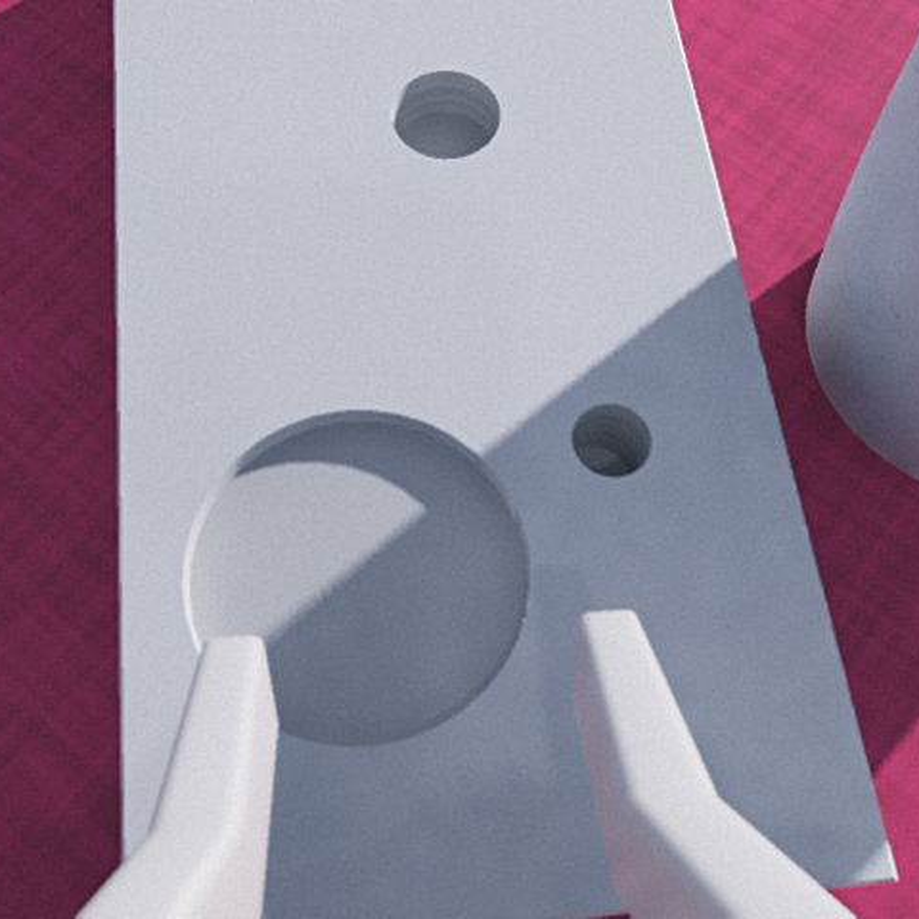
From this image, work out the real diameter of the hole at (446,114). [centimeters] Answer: 1.6
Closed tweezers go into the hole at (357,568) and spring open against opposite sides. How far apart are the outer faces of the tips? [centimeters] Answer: 4.3
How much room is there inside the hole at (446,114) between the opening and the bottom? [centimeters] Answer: 0.9
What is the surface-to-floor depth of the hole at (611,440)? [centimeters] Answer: 1.5
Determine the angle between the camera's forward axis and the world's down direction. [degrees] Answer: 22
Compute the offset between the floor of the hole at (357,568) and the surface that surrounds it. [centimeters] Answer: 0.4
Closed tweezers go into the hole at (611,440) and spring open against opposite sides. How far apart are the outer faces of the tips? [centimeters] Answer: 1.0
